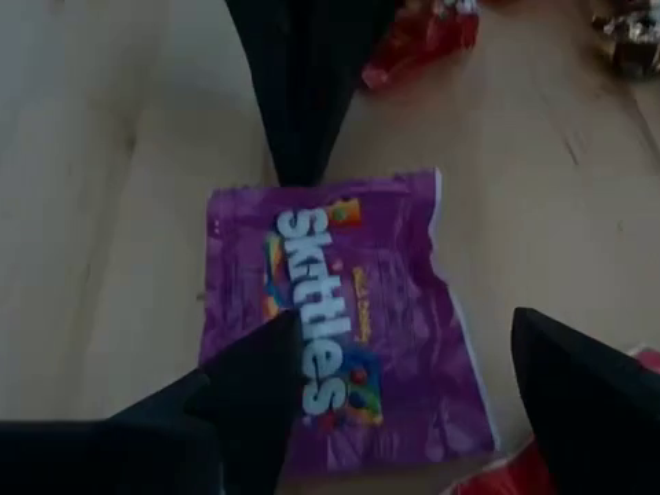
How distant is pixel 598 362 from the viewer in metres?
0.071

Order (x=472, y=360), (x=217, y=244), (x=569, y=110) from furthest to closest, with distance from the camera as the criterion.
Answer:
(x=569, y=110)
(x=217, y=244)
(x=472, y=360)

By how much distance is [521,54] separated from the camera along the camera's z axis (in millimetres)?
176

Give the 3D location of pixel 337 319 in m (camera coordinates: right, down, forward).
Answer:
(0.002, 0.020, 0.121)

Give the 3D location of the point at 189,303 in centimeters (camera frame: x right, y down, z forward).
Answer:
(-4.1, 1.6, 13.2)

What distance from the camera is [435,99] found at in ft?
0.544

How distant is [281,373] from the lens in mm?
86

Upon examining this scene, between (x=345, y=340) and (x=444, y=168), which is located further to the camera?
(x=444, y=168)

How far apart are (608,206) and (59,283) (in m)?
0.173

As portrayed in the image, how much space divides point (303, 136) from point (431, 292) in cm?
5.8

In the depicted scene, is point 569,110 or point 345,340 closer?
point 345,340

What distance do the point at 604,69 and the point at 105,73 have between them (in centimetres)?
19.8

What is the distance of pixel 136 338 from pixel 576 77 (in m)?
0.181

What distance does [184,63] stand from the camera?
18.1cm

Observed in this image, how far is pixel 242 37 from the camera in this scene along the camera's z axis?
123 millimetres

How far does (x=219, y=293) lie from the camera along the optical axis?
131 millimetres

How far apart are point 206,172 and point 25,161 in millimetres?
65

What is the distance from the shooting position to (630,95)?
163mm

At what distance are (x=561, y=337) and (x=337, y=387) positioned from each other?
5.7 centimetres

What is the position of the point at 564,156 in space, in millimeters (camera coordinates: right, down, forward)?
(81, -32, 150)

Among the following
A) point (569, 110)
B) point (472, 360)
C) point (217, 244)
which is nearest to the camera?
point (472, 360)

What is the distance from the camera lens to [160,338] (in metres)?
0.127

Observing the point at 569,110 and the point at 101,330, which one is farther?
the point at 569,110
